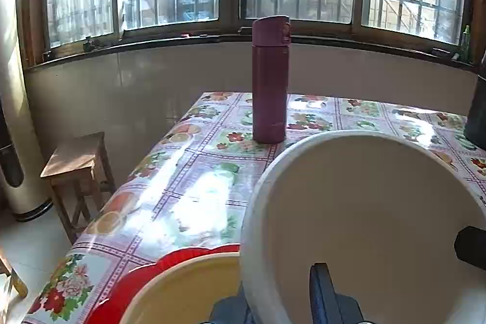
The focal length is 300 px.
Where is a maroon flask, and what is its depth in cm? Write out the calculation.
Position in the image: (270, 81)
Endpoints: (251, 80), (288, 80)
Apparent size = 288 - 251 = 37 px
True size ~ 6.2 cm
Depth = focal length * true size / apparent size = 300 * 6.2 / 37 = 50.3 cm
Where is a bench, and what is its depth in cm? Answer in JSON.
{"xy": [76, 158], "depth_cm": 105.8}
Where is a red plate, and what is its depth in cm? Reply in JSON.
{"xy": [105, 314], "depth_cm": 19.5}
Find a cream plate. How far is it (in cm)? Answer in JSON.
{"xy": [182, 304], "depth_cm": 18.9}
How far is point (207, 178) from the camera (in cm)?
42.6
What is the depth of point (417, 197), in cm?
15.3
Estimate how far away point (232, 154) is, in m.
0.50
